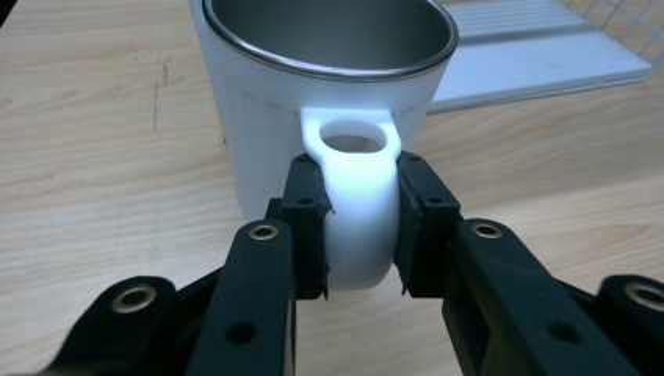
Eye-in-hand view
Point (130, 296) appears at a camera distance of 6.1 centimeters.
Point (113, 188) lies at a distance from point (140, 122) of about 6.5 centimeters.
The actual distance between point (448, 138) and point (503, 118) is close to 6.1 centimeters.
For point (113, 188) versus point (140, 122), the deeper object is point (140, 122).
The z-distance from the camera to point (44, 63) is 30.6 centimeters.
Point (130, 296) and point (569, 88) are 37.3 centimeters apart.
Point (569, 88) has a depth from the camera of 31.0 centimeters.
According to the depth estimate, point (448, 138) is 26.9 centimeters from the camera.
